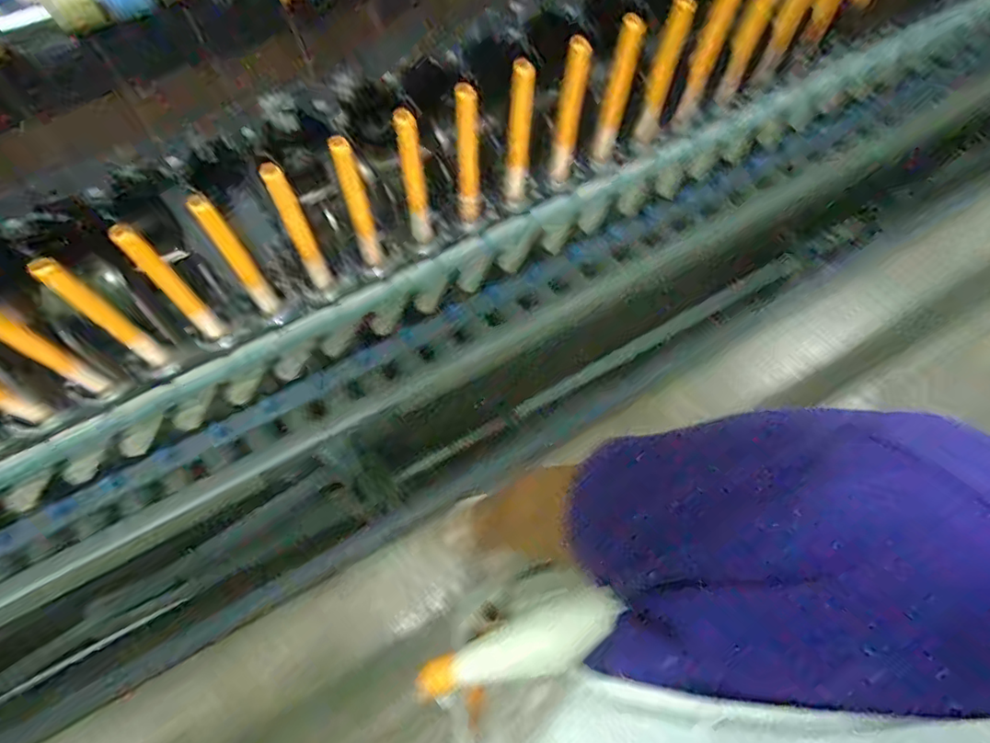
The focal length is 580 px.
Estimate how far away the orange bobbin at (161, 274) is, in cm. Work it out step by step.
Opposite edges: (115, 225), (221, 337)
True size ~ 15.9 cm
Size in the image = sqrt((221 - 115)**2 + (337 - 225)**2) = 154 px
Depth = focal length * true size / size in the image = 580 * 15.9 / 154 = 59.9 cm
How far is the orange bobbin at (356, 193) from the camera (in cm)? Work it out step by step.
Opposite edges: (337, 135), (377, 266)
True size ~ 15.1 cm
Size in the image = sqrt((377 - 337)**2 + (266 - 135)**2) = 137 px
Depth = focal length * true size / size in the image = 580 * 15.1 / 137 = 63.9 cm
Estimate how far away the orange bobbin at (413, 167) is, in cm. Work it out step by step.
Opposite edges: (402, 107), (425, 244)
True size ~ 15.6 cm
Size in the image = sqrt((425 - 402)**2 + (244 - 107)**2) = 139 px
Depth = focal length * true size / size in the image = 580 * 15.6 / 139 = 65.1 cm
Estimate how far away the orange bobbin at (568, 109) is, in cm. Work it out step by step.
Opposite edges: (583, 36), (555, 181)
True size ~ 17.8 cm
Size in the image = sqrt((583 - 555)**2 + (181 - 36)**2) = 148 px
Depth = focal length * true size / size in the image = 580 * 17.8 / 148 = 69.8 cm
